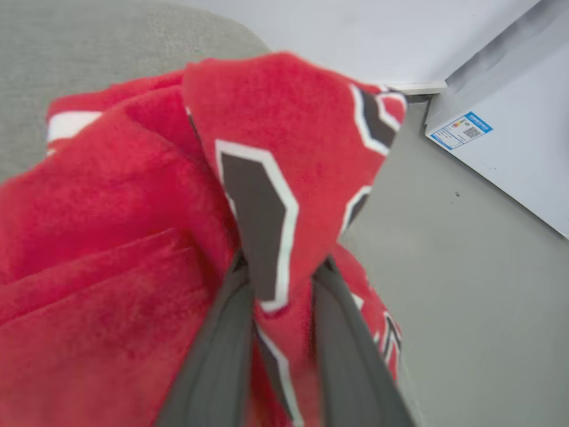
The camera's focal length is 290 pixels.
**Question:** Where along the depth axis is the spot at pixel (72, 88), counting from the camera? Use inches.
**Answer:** Close to 5.9 inches.

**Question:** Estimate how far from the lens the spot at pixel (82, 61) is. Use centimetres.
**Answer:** Somewhere near 15.8 centimetres.

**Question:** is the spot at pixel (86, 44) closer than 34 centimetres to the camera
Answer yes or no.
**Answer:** yes

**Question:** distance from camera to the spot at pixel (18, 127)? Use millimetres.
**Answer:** I'd say 130 millimetres.

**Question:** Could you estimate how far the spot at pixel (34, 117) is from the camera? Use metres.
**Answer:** Estimated at 0.135 metres.

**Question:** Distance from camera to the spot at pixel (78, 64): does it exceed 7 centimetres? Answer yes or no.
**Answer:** yes

